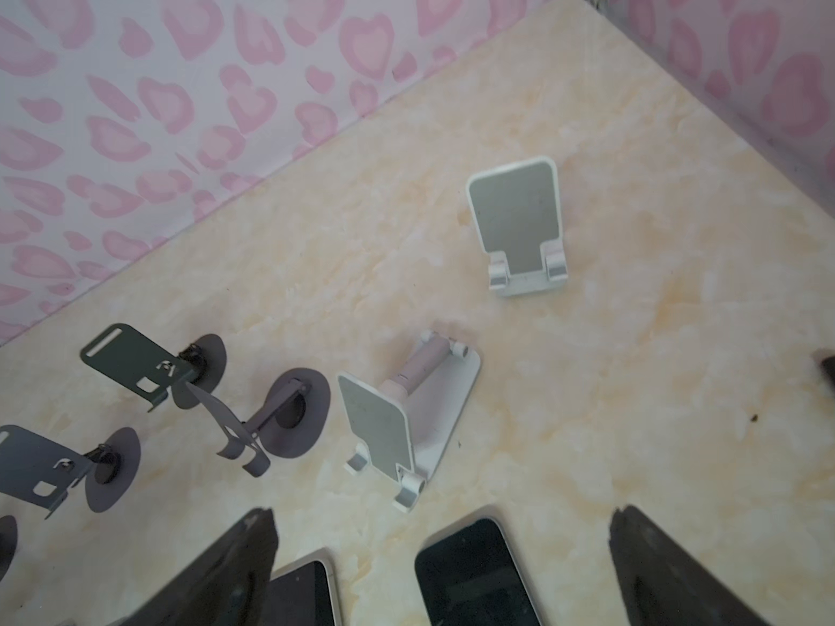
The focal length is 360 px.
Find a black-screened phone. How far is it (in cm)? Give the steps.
Pixel: (469, 579)
Opposite edges: (429, 616), (520, 577)
Size in the image = sqrt((520 - 429)^2 + (616 - 577)^2) = 99 px
Physical size: about 7.0 cm
Distance = focal length * physical size / size in the image = 360 * 7.0 / 99 = 25.5 cm
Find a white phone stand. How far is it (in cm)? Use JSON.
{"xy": [401, 416], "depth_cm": 22.7}
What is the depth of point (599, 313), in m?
0.29
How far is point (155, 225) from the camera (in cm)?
58.3
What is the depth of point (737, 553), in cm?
21.3
